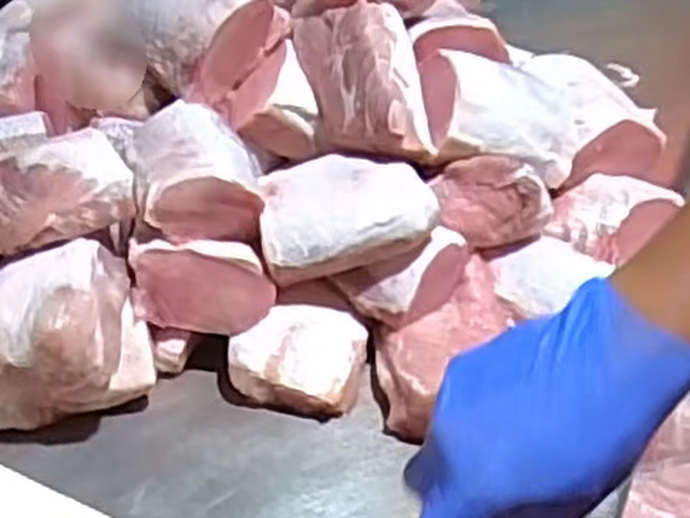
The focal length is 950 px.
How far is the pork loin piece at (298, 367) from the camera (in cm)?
84.7
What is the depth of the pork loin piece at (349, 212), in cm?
85.3
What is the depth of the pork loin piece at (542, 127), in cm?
93.9
